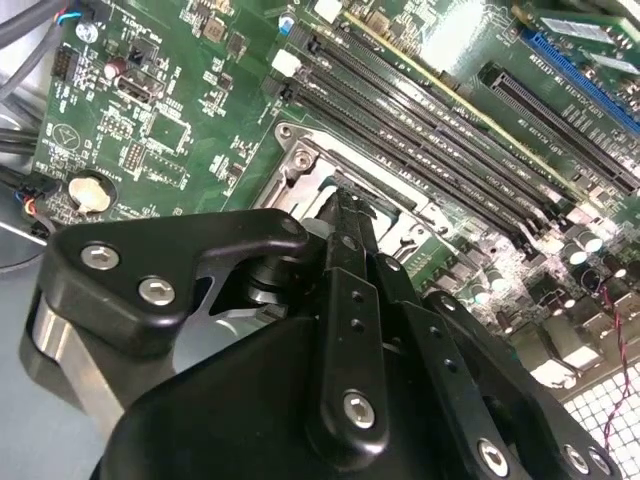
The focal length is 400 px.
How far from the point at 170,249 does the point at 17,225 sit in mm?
180

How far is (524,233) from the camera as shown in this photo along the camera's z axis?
7.75 inches

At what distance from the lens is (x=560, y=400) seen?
227 millimetres

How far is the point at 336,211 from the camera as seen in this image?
143 mm

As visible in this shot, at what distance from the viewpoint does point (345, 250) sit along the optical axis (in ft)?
0.38

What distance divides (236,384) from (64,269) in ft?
0.11

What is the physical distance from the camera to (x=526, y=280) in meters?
0.22

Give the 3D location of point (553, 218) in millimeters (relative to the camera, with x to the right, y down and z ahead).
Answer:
(110, -9, 183)

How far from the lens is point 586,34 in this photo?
0.11m

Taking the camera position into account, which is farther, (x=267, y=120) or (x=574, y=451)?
(x=267, y=120)

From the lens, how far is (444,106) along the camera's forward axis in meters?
0.17

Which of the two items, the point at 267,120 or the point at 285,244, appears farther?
the point at 267,120

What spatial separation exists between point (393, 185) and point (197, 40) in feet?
0.34

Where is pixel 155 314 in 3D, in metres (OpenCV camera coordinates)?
(-0.027, 0.013, 0.065)

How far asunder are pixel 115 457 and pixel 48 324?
33 mm

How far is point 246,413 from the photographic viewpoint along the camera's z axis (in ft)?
0.20

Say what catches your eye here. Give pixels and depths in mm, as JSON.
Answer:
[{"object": "cover", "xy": [301, 152], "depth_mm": 176}]

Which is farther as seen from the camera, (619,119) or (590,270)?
(590,270)
